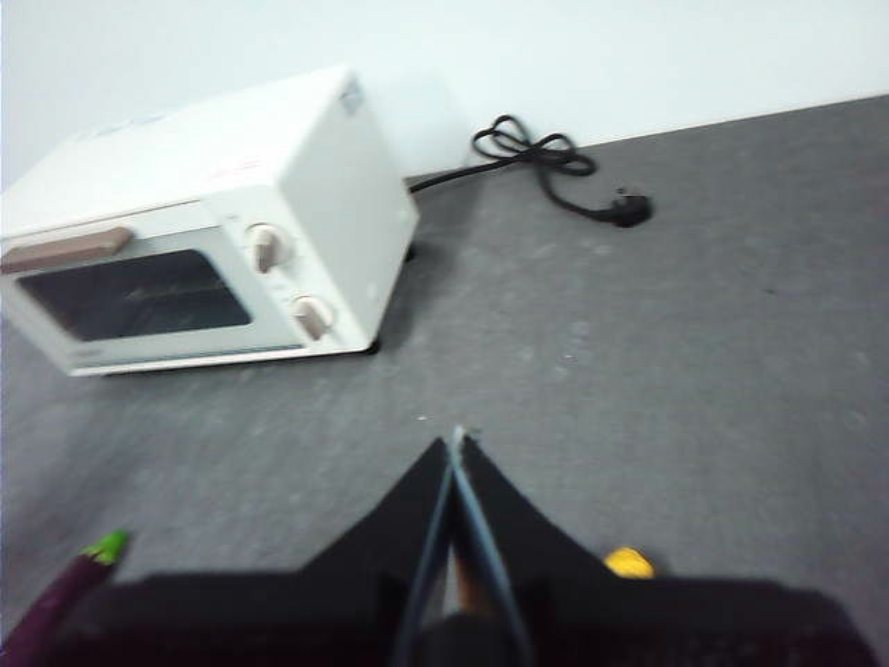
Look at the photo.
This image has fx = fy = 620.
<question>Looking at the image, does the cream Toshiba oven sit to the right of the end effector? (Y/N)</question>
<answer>N</answer>
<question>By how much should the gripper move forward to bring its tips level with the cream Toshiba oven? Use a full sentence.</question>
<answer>Projected onto the approach axis, the distance from the fingertips to the cream Toshiba oven comes to 36.2 cm.</answer>
